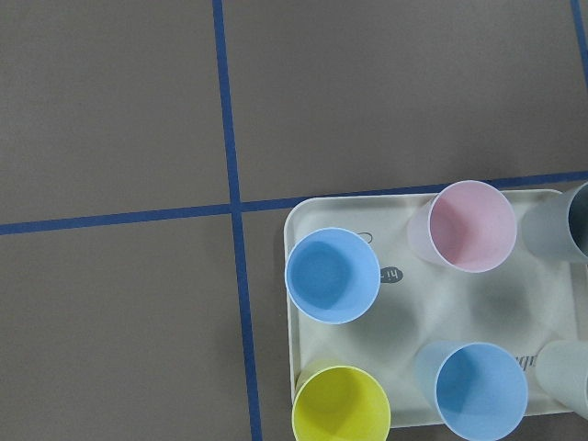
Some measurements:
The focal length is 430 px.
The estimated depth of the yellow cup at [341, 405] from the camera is 39.7 centimetres.
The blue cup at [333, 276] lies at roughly 41.4 centimetres from the camera.
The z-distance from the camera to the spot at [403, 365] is 40.9 centimetres.
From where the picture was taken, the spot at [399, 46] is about 45.6 centimetres away.
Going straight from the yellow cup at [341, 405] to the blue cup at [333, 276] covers 12.0 centimetres.
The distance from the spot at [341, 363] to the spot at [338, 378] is 1.4 centimetres.
